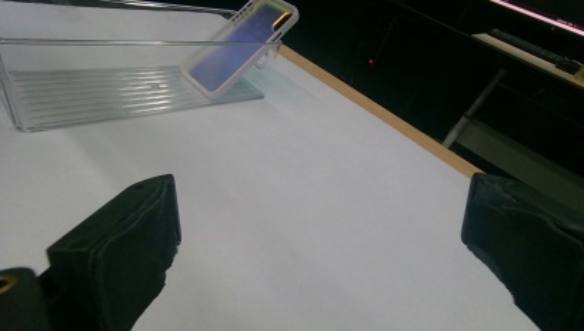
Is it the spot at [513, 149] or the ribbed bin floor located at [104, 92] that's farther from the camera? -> the spot at [513, 149]
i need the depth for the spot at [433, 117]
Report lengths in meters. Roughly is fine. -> roughly 1.74 meters
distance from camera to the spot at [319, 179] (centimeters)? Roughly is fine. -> roughly 31 centimeters
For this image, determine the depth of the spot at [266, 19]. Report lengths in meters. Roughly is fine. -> roughly 0.38 meters
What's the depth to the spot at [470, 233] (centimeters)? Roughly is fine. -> roughly 9 centimeters
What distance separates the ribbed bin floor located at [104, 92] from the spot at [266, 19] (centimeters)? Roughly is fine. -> roughly 20 centimeters
